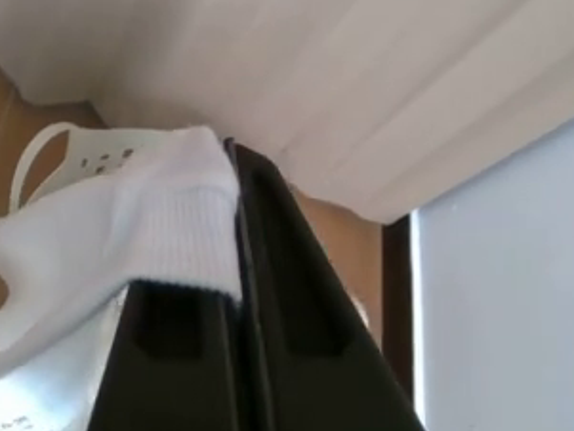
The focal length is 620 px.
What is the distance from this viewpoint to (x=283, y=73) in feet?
3.290

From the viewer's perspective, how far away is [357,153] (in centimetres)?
117.6

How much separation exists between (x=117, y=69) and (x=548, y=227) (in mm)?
741

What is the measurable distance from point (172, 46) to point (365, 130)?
1.228ft

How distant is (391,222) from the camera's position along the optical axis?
1.380 m

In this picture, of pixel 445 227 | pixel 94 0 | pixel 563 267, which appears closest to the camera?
pixel 94 0

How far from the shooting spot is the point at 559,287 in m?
1.003

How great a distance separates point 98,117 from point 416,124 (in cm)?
57.7

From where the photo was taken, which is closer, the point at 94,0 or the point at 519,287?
the point at 94,0

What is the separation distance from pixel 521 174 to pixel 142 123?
0.661 meters

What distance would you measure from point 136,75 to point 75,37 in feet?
0.407

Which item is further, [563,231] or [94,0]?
[563,231]

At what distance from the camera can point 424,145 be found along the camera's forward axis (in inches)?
44.64

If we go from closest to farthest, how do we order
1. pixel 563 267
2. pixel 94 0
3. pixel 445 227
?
pixel 94 0 → pixel 563 267 → pixel 445 227

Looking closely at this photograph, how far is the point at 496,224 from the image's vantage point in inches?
45.01

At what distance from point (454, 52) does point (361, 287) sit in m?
0.541

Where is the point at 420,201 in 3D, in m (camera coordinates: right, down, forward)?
(0.255, -0.030, 1.290)

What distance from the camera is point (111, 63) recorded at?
3.374 feet

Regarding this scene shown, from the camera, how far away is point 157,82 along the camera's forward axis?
3.317ft

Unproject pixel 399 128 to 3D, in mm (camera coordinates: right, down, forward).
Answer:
(185, -149, 1099)

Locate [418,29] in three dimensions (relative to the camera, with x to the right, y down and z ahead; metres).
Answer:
(0.179, -0.261, 0.902)

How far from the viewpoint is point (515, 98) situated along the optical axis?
1.027 meters

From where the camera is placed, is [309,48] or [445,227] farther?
[445,227]
